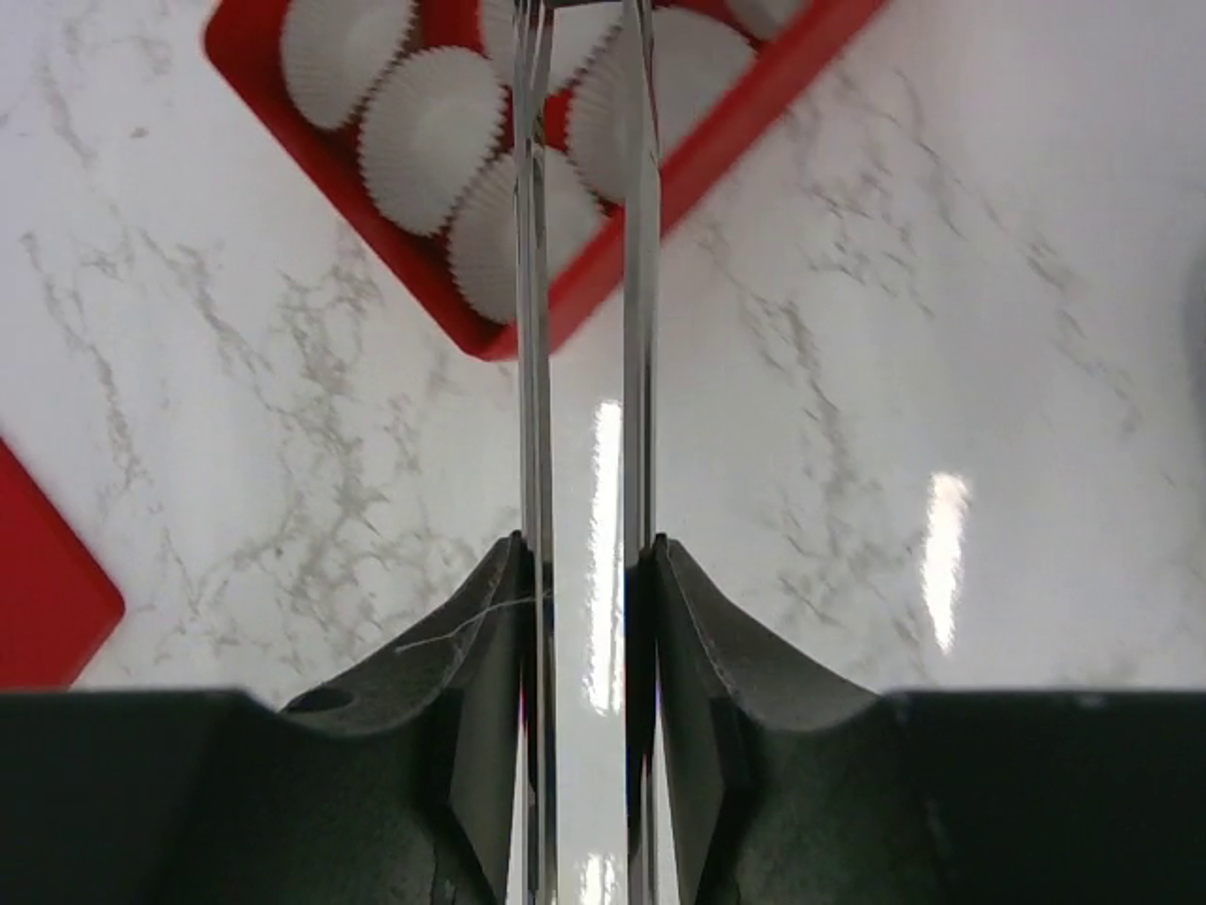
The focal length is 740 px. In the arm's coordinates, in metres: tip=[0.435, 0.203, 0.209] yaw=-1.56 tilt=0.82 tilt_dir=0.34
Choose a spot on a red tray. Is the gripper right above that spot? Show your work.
Red tray: pixel (756, 102)
Where the gripper would land: (736, 459)
Error right in the image ≈ 0.013 m
Error up in the image ≈ 0.137 m
Image right, in the arm's axes = (cos(yaw), sin(yaw)) = (cos(-1.56), sin(-1.56)) = (0.011, -1.000)
Image up, in the arm's axes = (-sin(yaw), cos(yaw)) = (1.000, 0.011)
Move = error right × image right + error up × image up = 0.013 × (0.011, -1.000) + 0.137 × (1.000, 0.011) = (0.137, -0.011) m
Target = tip + move = (0.435, 0.203) + (0.137, -0.011) = (0.572, 0.192) m
Distance to move = √(0.137² + (-0.011)²) = 0.137 m
Lined up (within 0.02 m)? 0.137 ≥ 0.02, so no
